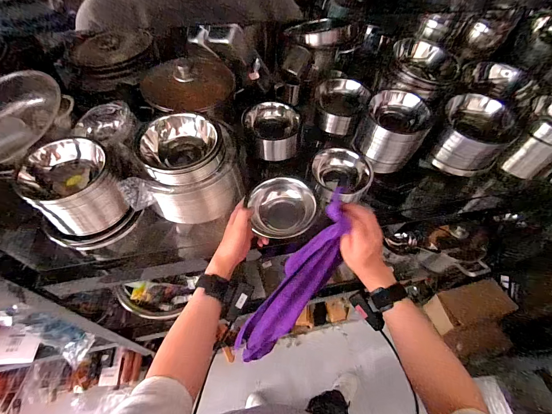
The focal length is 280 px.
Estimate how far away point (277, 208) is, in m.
0.492
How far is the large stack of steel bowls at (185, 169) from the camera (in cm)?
52.0
